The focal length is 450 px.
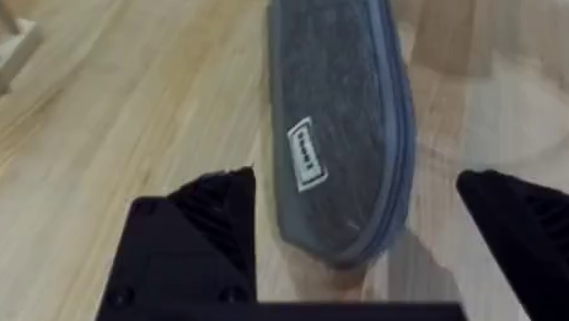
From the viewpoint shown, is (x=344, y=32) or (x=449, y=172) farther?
(x=449, y=172)

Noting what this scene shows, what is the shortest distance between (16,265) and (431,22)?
1.144 ft

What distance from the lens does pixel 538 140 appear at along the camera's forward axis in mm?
336

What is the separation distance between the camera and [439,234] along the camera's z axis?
290mm

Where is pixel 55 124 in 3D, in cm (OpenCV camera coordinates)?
(-15.0, -2.3, 28.5)

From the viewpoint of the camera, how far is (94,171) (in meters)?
0.27

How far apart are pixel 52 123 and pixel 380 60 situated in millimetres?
211

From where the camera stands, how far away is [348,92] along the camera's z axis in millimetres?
232

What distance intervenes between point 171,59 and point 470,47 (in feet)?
0.78

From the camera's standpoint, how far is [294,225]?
0.865 ft

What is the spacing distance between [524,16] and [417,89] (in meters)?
0.14

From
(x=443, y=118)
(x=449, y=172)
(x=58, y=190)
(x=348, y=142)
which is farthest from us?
(x=443, y=118)

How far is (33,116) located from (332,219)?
0.674ft

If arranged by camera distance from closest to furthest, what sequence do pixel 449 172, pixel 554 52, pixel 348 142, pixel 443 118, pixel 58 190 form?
pixel 348 142
pixel 58 190
pixel 449 172
pixel 443 118
pixel 554 52

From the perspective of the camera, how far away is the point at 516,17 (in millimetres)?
394

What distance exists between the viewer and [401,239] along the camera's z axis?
285 mm

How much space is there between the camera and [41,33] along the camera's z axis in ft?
1.04

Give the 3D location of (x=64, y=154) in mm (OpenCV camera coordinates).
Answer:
(-140, -4, 277)

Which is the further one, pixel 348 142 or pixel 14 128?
pixel 14 128

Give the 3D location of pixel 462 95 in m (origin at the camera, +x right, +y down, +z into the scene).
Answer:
(0.134, -0.049, 0.346)

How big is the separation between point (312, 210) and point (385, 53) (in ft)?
0.30

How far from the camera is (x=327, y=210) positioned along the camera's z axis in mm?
241

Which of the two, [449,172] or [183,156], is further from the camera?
[449,172]
